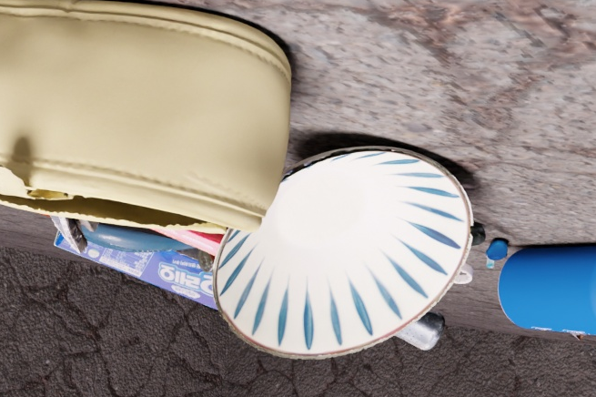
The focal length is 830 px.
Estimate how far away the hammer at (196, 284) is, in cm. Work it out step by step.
Edge pixels: (54, 217), (427, 349)
Physical size across the view ≈ 30.6 cm
Size in the image = sqrt((427 - 54)^2 + (349 - 217)^2) = 396 px
Depth = focal length * physical size / size in the image = 830 * 30.6 / 396 = 64.1 cm
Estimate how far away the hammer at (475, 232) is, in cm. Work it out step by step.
Edge pixels: (182, 252), (483, 241)
Physical size across the view ≈ 30.4 cm
Size in the image = sqrt((483 - 182)^2 + (252 - 241)^2) = 301 px
Depth = focal length * physical size / size in the image = 830 * 30.4 / 301 = 83.8 cm
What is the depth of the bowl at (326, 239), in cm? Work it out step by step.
Edge pixels: (215, 255), (467, 255)
Physical size across the view ≈ 17.1 cm
Size in the image = 467 - 215 = 252 px
Depth = focal length * physical size / size in the image = 830 * 17.1 / 252 = 56.3 cm
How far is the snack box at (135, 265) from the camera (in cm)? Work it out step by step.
Edge pixels: (56, 234), (214, 296)
Physical size across the view ≈ 19.4 cm
Size in the image = sqrt((214 - 56)^2 + (296 - 234)^2) = 170 px
Depth = focal length * physical size / size in the image = 830 * 19.4 / 170 = 94.7 cm
